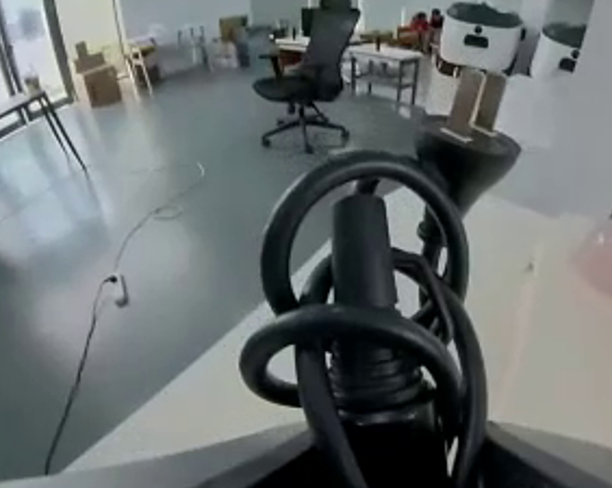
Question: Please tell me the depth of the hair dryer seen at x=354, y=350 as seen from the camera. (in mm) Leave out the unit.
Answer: 80

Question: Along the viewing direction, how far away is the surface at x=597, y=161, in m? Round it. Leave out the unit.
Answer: 0.62

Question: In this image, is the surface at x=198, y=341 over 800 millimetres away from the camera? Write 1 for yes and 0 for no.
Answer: 1

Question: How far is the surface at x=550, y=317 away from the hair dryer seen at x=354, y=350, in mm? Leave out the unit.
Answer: 270

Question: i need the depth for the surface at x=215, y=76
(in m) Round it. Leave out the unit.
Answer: 5.07

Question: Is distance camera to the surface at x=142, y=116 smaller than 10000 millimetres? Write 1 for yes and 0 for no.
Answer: 1

